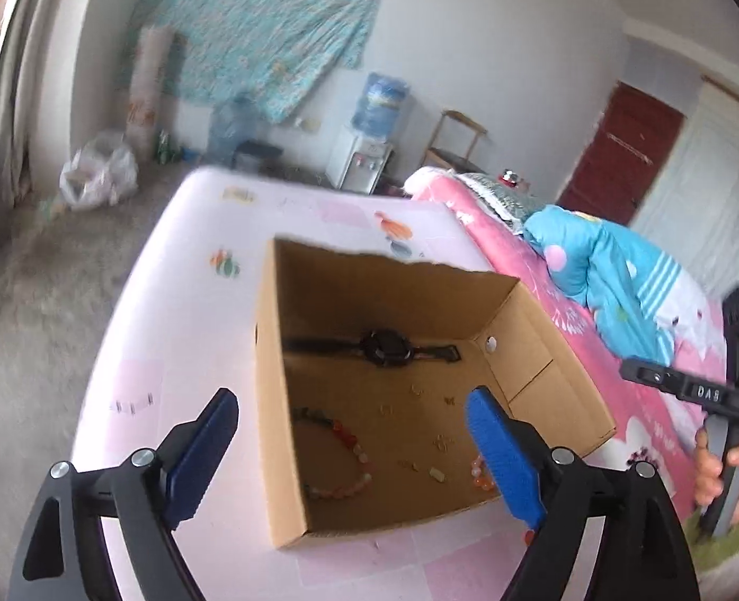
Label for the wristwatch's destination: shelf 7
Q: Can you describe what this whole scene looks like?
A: An open brown box holding a black watch, beaded bracelets and small trinkets sits on a surface with a pale pink and white cover. Behind it is a room with a bed with pink and blue bedding, a water dispenser, a chair and a patterned cloth on the wall. Black gripper jaws with blue pads reach in from the bottom.
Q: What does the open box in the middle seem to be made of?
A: It seems to be made of brown cardboard.
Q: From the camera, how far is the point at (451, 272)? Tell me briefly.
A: Around 0.331 m.
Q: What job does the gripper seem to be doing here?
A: It seems to be picking up or sorting small accessories in the open box.
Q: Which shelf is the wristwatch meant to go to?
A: Shelf 7
